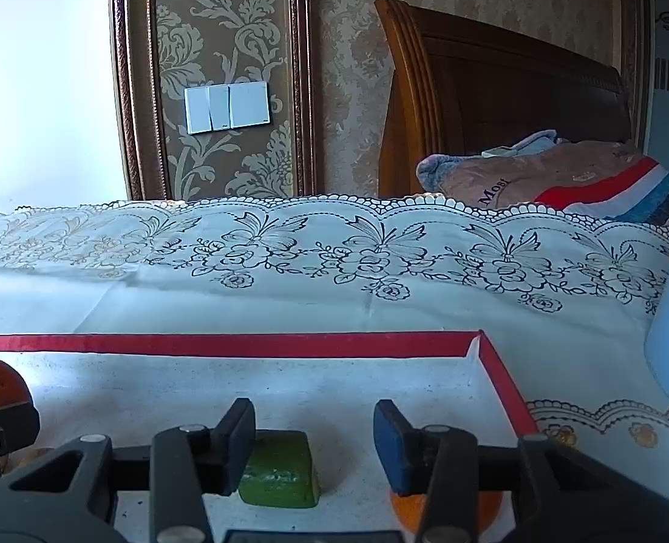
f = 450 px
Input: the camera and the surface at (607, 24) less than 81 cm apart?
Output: No
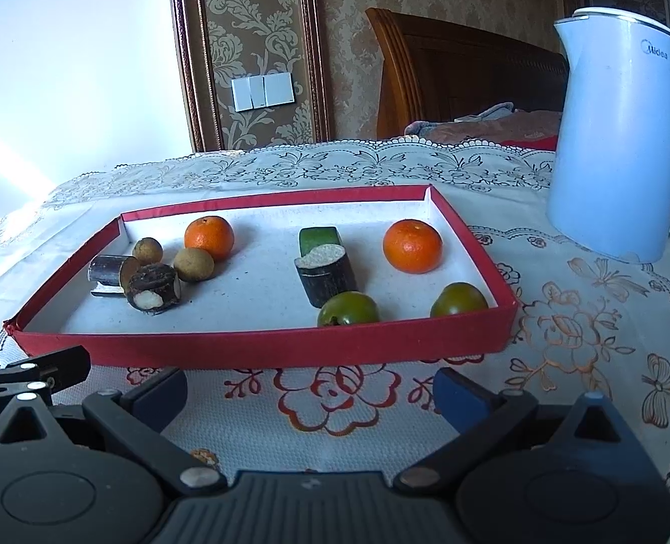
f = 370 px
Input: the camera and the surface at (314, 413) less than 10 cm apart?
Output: No
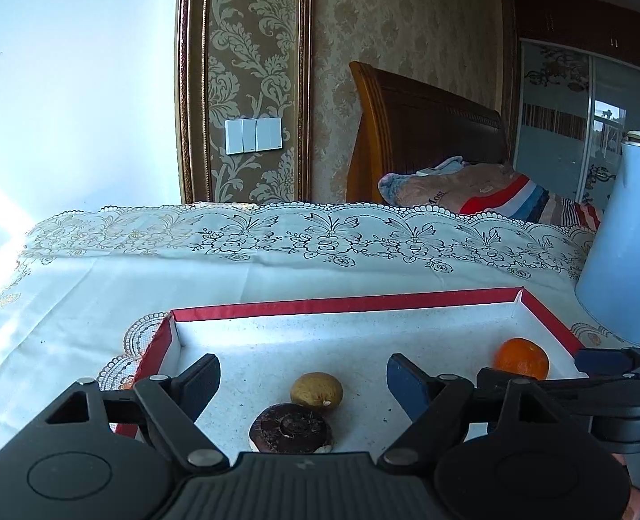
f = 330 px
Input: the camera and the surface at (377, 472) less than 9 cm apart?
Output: Yes
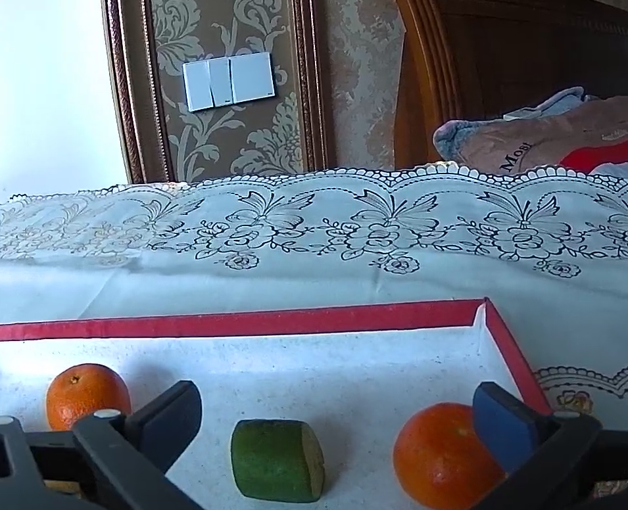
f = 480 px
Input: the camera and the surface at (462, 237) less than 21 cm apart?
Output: No
